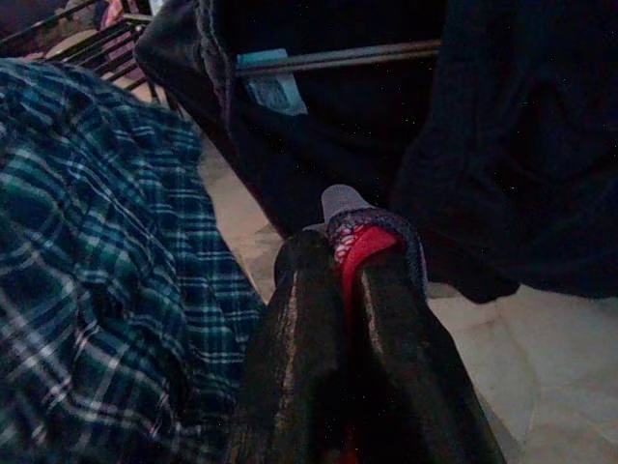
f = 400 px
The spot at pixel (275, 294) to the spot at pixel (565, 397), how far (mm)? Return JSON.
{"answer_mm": 836}
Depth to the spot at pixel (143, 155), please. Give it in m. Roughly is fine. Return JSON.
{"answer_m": 0.24}
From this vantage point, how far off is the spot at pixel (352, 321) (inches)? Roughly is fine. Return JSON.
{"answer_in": 3}
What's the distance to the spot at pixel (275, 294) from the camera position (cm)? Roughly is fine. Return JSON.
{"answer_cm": 7}
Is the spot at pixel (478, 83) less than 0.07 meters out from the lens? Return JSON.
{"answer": false}
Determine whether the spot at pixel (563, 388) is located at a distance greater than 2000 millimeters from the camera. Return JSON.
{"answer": false}
